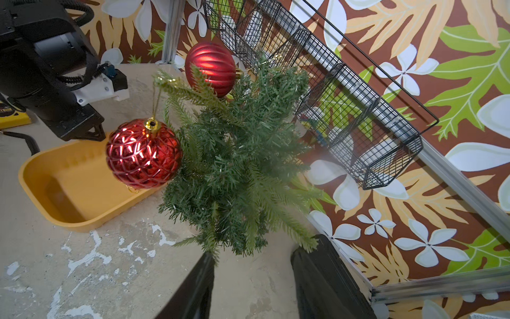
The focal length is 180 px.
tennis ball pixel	no tennis ball visible
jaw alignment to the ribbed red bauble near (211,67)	left 2 in / up 3 in
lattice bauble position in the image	(143,154)
